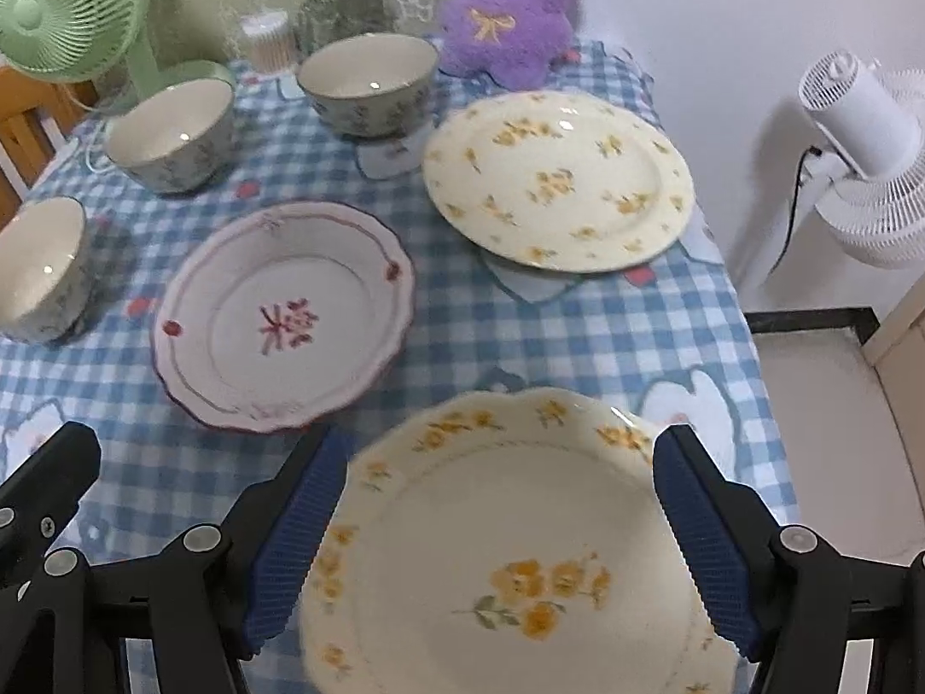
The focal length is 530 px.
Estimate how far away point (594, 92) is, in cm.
50.8
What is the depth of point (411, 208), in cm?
39.4
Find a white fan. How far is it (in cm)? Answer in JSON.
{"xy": [902, 182], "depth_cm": 48.3}
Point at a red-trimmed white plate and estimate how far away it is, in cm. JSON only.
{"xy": [290, 309], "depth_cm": 32.9}
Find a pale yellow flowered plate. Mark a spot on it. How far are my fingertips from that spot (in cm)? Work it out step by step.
Where the fingertips would meet: pixel (502, 441), depth ≈ 12.9 cm
Pale yellow flowered plate: pixel (566, 182), depth ≈ 41.4 cm
Ahead = object depth - fingertip depth = 41.4 - 12.9 = 28.5 cm
Right of the fingertips ≈ 5.4 cm
Down from the fingertips ≈ -12.8 cm
Distance = √(ahead² + right² + down²) = √(28.5² + 5.4² + (-12.8)²) = 31.7 cm
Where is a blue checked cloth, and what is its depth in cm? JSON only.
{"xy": [655, 341], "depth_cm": 33.0}
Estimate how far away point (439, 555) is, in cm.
23.8
